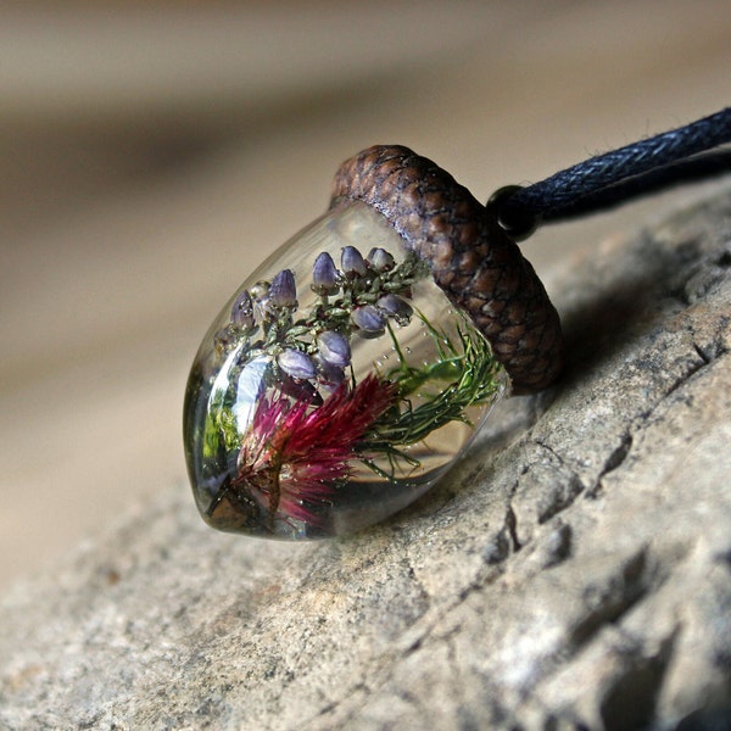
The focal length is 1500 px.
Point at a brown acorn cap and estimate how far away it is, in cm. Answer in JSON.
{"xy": [463, 255], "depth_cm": 10.0}
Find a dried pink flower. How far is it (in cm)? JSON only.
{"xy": [307, 446], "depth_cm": 10.2}
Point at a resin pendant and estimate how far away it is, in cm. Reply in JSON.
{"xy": [345, 370], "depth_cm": 10.2}
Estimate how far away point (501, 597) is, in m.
0.09
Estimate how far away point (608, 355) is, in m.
0.11
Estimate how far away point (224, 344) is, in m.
0.11
